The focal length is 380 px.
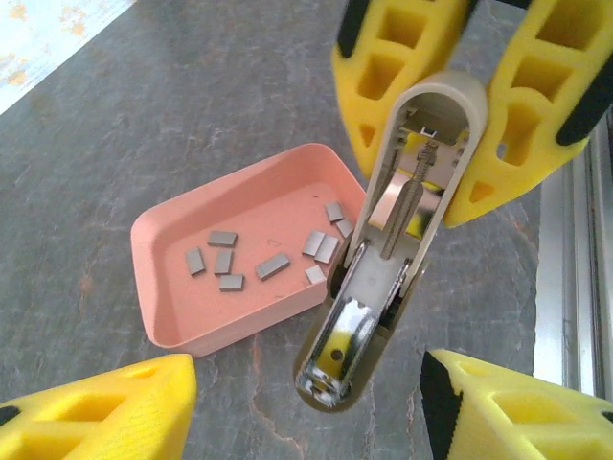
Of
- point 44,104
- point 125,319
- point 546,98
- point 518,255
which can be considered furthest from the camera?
point 44,104

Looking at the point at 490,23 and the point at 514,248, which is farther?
the point at 490,23

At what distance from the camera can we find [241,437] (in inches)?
9.50

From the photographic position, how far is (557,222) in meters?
0.292

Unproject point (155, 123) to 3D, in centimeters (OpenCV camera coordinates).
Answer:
(-18.3, -13.5, 46.9)

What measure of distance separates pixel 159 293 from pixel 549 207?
0.319m

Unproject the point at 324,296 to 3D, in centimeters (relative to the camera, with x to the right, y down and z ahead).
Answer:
(1.6, 4.8, 27.7)

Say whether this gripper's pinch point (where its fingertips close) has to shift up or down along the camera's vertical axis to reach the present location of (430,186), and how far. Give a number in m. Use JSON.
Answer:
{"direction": "up", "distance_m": 0.047}

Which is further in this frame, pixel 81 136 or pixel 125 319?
pixel 81 136

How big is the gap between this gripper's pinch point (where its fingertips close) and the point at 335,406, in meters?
0.043

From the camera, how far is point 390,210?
0.113 metres

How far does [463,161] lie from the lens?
0.304 ft

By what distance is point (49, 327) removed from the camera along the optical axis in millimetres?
316

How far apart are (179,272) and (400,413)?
0.674 ft

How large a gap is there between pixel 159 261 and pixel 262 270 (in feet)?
0.310

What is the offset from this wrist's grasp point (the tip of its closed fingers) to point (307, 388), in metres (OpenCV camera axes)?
(0.001, 0.018, 0.031)

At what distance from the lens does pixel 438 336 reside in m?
0.257

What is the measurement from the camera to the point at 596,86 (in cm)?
8.1

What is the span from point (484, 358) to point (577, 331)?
6.2 centimetres

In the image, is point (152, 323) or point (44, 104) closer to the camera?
point (152, 323)

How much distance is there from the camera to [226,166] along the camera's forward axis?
15.67 inches

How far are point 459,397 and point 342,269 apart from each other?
6.3cm

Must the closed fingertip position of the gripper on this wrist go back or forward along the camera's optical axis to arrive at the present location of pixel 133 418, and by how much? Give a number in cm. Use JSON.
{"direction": "back", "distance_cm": 2.9}

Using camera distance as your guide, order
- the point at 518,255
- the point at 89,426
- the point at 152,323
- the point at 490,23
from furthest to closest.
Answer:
the point at 490,23 > the point at 518,255 > the point at 152,323 > the point at 89,426

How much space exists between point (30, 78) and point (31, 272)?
39.5 cm

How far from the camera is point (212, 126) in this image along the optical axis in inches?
17.44

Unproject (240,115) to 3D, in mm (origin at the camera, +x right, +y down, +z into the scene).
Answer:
(-73, -137, 448)
